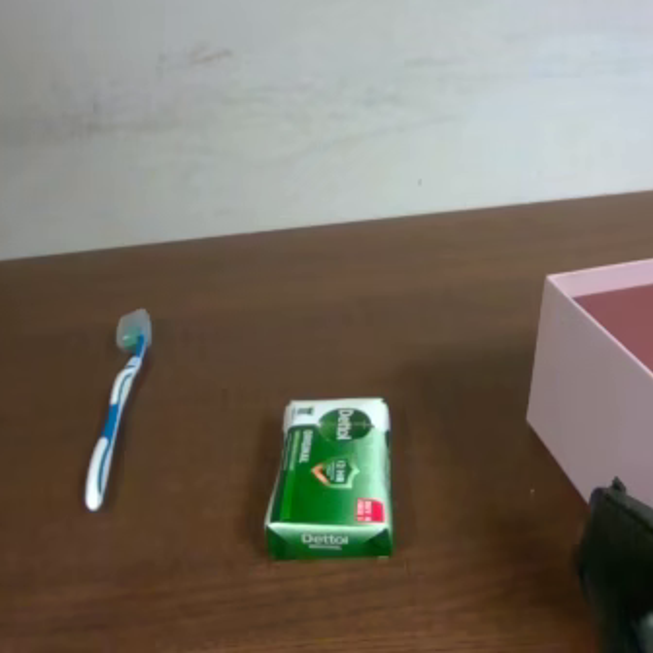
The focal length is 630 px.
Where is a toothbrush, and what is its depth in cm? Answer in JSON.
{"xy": [135, 321], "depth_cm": 47.4}
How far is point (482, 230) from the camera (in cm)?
57.9
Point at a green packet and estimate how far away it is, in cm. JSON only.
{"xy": [329, 514], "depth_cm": 27.9}
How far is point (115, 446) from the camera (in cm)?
37.2
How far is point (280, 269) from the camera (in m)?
0.554
